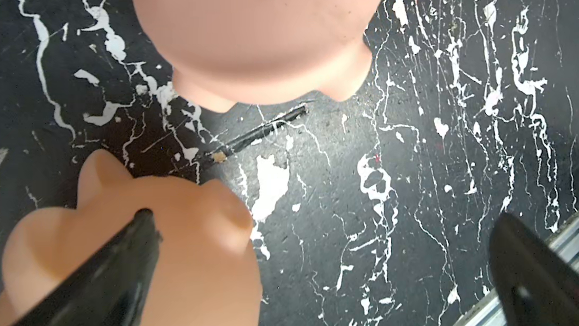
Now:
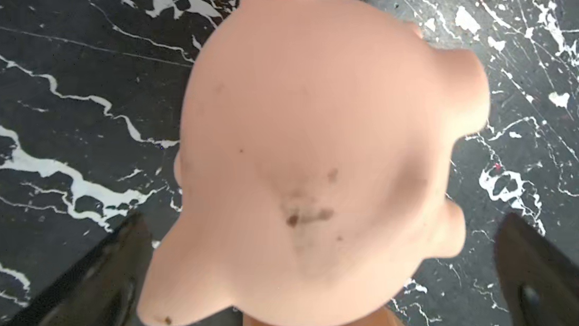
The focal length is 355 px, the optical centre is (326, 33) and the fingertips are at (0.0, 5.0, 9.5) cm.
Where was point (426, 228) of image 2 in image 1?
[346, 23]
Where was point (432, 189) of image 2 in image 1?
out of view
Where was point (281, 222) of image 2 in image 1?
out of view
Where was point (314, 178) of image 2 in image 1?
out of view
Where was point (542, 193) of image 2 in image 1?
[401, 211]
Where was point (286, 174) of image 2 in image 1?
out of view
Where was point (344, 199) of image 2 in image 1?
out of view
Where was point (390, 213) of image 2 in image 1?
out of view
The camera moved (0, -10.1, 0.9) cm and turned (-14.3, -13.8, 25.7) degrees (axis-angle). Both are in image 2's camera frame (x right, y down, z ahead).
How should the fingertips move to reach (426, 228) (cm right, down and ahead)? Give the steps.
Same point in image 1: (346, 23)
Lens distortion: small
With the camera's turn undone = (346, 23) rotated by (14.3, 13.8, -25.7) degrees = (407, -97)
Shift in y = -97 - 228 = -325 px
Pixels from centre = -97 - 33 = -130 px
Depth = (focal length * move down - pixels from centre * move ahead) / shift = (355 * (-10.1) - (-130) * 0.9) / (-325) = (-3585.5 - (-117)) / (-325) = -3468.5 / (-325) = 10.7 cm
Right of the camera ~ 3.0 cm
Down from the camera ~ 5.5 cm
Offset = (right, down, depth) - fingertips = (3.0, 5.5, 10.7) - (0.0, 5.0, 9.5) = (3.0, 0.5, 1.2) cm
Between the fingers? maybe
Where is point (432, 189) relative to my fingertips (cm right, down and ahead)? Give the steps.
Same point in image 1: out of view, so can't triangulate
Depth by eye ~ 10.6 cm
Right of the camera ~ 3.2 cm
Down from the camera ~ 4.4 cm
Offset = (right, down, depth) - fingertips = (3.2, 4.4, 10.6) - (0.0, 5.0, 9.5) = (3.2, -0.6, 1.1) cm
Between the fingers? maybe
